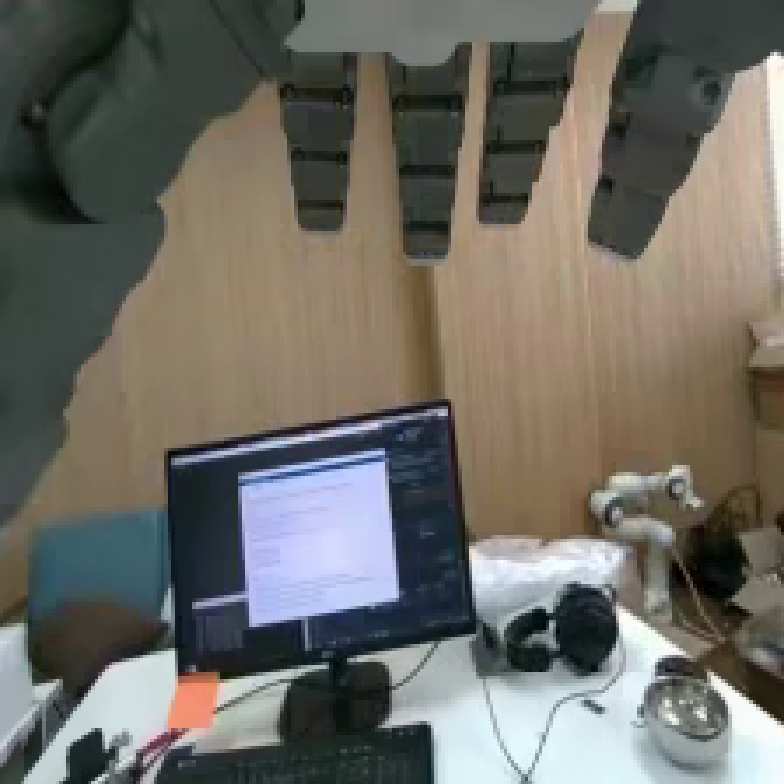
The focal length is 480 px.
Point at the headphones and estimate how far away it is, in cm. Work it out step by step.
Position in the image: (582, 621)
Opposite edges: (505, 630), (617, 630)
Apparent span = 617 - 505 = 112 px
Real span ≈ 20.9 cm
Depth = focal length × real span / apparent span = 480 × 20.9 / 112 = 89.6 cm
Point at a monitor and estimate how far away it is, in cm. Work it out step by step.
Position in the image: (334, 544)
Opposite edges: (177, 591), (466, 558)
Apparent span = √((466 - 177)² + (591 - 558)²) = 291 px
Real span ≈ 53.1 cm
Depth = focal length × real span / apparent span = 480 × 53.1 / 291 = 87.6 cm
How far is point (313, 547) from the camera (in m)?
0.88
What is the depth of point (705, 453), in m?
2.82
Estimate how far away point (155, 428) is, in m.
2.46
